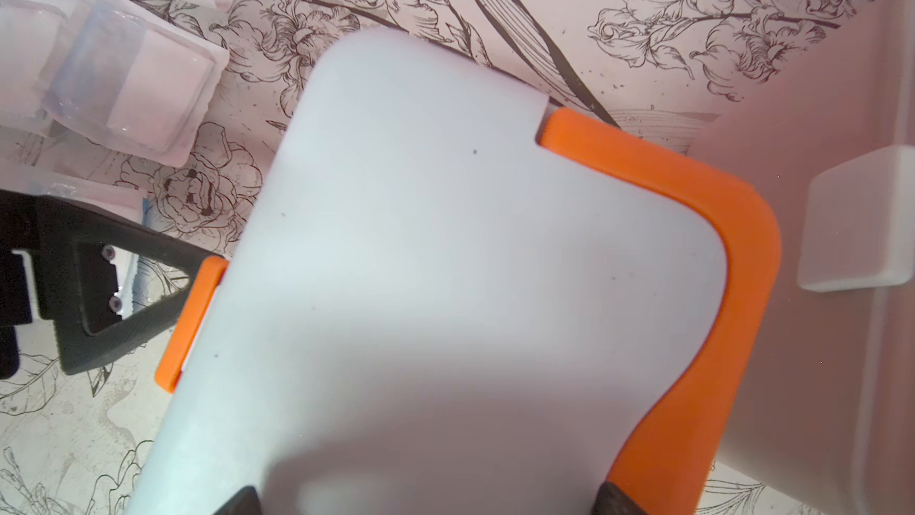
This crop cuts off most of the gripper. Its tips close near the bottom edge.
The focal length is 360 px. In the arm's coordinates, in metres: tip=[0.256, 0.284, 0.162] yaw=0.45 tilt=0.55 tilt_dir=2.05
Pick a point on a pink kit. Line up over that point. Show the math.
Pink kit: at (830, 324)
Going straight down, the gripper lands at: (427, 508)
Error right in the picture ≈ 0.157 m
Error up in the picture ≈ 0.049 m
Picture right, in the arm's axes = (cos(yaw), sin(yaw)) = (cos(0.45), sin(0.45)) = (0.900, 0.435)
Picture up, in the arm's axes = (-sin(yaw), cos(yaw)) = (-0.435, 0.900)
Move = error right × picture right + error up × picture up = 0.157 × (0.900, 0.435) + 0.049 × (-0.435, 0.900) = (0.120, 0.112) m
Target = tip + move = (0.256, 0.284) + (0.120, 0.112) = (0.376, 0.396) m
Length of the move = √(0.120² + 0.112²) = 0.164 m
Lined up already (within 0.02 m)? 0.164 ≥ 0.02, so no
